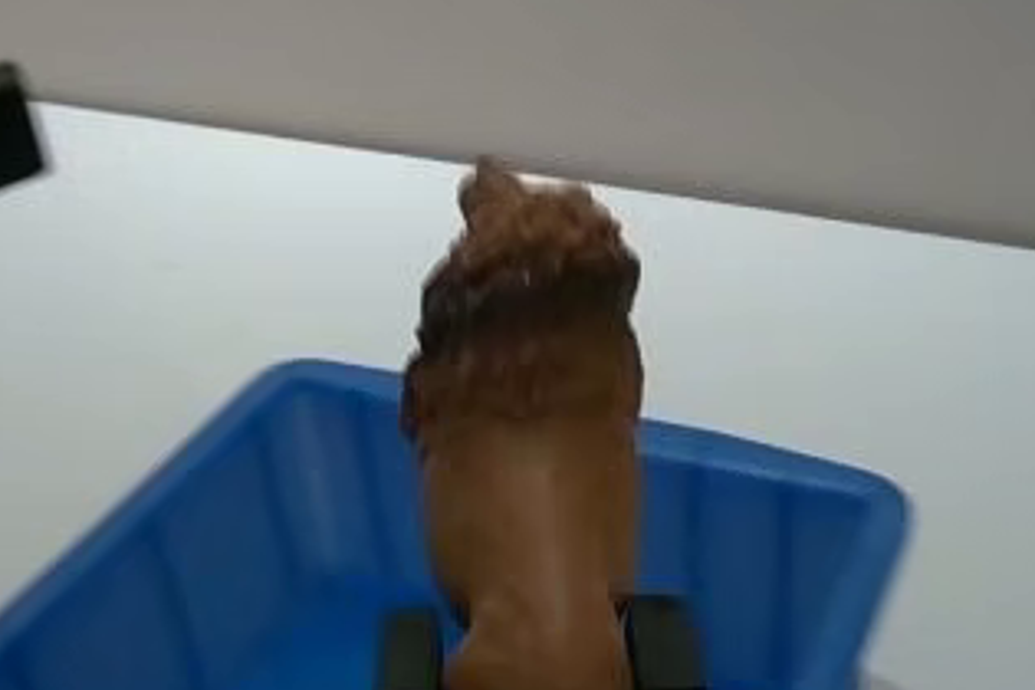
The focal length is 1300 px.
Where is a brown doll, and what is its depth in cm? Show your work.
Location: (524, 415)
Edge pixels: (429, 533), (639, 538)
Size in pixels = sqrt((639 - 429)^2 + (538 - 533)^2) = 210 px
Actual size ≈ 2.7 cm
Depth = focal length * actual size / size in pixels = 1300 * 2.7 / 210 = 16.7 cm
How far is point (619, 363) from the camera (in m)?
0.167
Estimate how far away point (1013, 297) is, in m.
0.492
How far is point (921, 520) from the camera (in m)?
0.394
